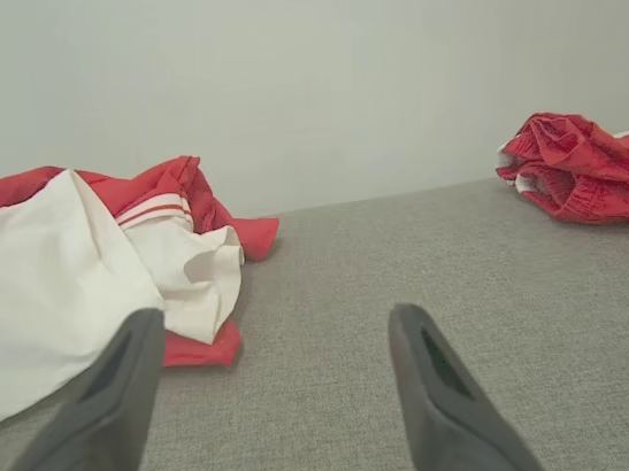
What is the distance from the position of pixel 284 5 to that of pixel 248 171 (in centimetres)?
17.0

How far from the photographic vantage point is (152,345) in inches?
3.86

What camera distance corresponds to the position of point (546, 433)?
22.1cm

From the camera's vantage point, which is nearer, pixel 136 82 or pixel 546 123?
pixel 546 123

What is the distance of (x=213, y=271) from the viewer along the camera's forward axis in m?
0.31

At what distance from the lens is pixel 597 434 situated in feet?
0.71

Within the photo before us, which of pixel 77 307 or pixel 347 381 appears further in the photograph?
pixel 77 307

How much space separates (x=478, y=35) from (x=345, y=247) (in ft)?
1.08

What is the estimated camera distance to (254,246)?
1.263 feet

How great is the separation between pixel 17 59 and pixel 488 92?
48.8cm

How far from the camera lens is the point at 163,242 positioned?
316 mm

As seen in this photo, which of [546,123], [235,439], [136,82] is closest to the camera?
[235,439]

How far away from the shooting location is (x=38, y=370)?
0.863ft

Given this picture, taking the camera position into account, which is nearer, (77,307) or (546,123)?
(77,307)

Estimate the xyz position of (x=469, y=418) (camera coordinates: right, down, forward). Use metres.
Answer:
(0.023, 0.027, 0.083)

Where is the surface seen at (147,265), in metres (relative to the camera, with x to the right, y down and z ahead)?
(-0.091, 0.017, 0.306)

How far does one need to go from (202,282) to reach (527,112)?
0.46 m

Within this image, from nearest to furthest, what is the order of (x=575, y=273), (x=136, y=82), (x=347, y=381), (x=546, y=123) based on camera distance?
1. (x=347, y=381)
2. (x=575, y=273)
3. (x=546, y=123)
4. (x=136, y=82)

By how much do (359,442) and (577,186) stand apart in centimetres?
22.7

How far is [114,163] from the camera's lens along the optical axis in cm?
63.0

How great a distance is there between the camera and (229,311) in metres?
0.30

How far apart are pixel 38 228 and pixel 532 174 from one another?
13.11 inches

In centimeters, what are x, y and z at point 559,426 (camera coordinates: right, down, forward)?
(10.0, 7.7, 22.3)
